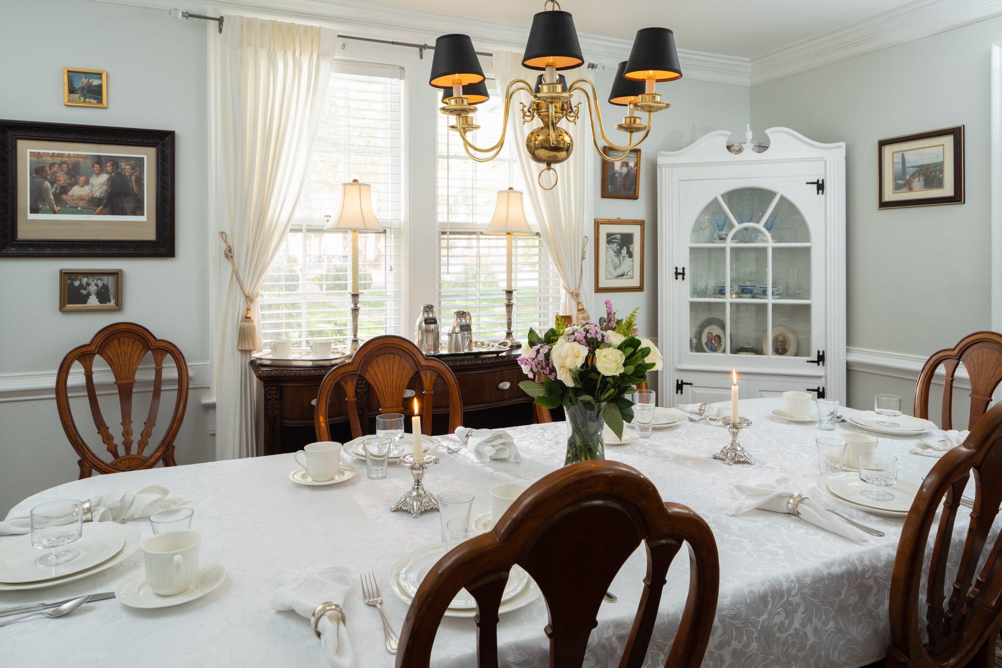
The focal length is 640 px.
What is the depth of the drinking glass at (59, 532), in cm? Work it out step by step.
Opposite edges: (56, 501), (56, 565)
Real span: about 11.3 cm
Span in the image = 565 - 501 = 64 px
Distance from the camera = focal length * real span / span in the image = 640 * 11.3 / 64 = 113.0 cm
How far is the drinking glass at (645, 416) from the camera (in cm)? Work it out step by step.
Opposite edges: (644, 388), (642, 438)
Real span: about 15.1 cm
Span in the image = sqrt((644 - 642)^2 + (438 - 388)^2) = 50 px
Distance from the camera = focal length * real span / span in the image = 640 * 15.1 / 50 = 193.3 cm
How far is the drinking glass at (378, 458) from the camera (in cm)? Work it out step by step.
Opposite edges: (376, 436), (376, 479)
Real span: about 11.1 cm
Span in the image = 479 - 436 = 43 px
Distance from the camera = focal length * real span / span in the image = 640 * 11.1 / 43 = 165.2 cm
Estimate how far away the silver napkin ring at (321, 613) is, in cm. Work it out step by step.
Opposite edges: (311, 626), (341, 607)
Real span: about 5.4 cm
Span in the image = sqrt((341 - 311)^2 + (626 - 607)^2) = 36 px
Distance from the camera = focal length * real span / span in the image = 640 * 5.4 / 36 = 96.0 cm
